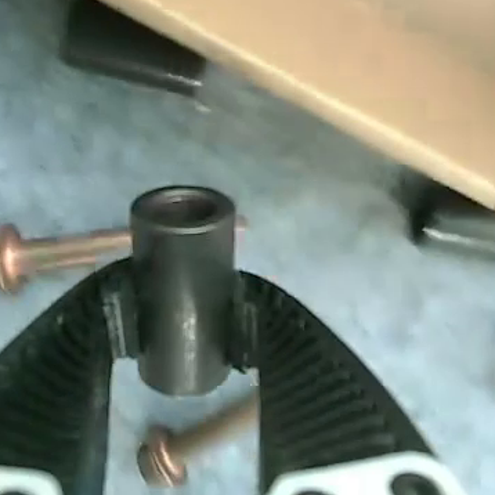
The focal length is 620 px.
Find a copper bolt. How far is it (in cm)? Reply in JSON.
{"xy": [165, 454], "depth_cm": 20.2}
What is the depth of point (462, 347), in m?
0.19
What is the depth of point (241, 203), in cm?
17.7
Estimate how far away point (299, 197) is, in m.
0.17
